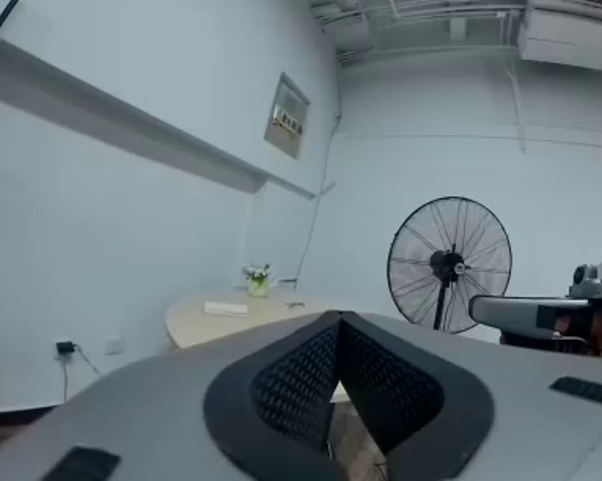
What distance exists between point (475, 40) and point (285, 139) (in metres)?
2.126

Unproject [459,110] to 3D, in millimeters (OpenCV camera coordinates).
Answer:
(1388, -1104, 1577)

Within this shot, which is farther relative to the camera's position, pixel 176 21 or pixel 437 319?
pixel 437 319

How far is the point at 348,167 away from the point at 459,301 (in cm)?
150.5

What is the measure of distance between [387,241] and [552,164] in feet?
5.053

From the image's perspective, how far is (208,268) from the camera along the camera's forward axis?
4.991 feet

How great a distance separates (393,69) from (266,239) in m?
2.091

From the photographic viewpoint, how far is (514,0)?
0.781 metres

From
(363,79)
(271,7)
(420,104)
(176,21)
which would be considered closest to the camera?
(176,21)

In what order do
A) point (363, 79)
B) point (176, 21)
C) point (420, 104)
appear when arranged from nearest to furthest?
point (176, 21)
point (420, 104)
point (363, 79)

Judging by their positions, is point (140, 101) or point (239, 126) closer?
point (140, 101)

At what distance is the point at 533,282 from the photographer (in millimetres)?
1293

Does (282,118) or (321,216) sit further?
(321,216)

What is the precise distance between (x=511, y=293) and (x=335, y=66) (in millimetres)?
2684

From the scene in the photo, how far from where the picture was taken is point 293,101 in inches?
66.80

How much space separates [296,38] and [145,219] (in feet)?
5.566

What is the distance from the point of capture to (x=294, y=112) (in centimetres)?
174.4

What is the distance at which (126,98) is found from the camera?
29.64 inches

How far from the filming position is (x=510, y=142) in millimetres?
1362

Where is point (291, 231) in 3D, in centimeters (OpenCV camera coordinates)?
(-8.2, -7.2, 203.3)

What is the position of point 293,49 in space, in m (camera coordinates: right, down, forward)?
(-0.107, -1.465, 1.470)

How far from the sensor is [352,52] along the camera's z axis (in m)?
1.935

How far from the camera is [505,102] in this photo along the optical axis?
134.9cm
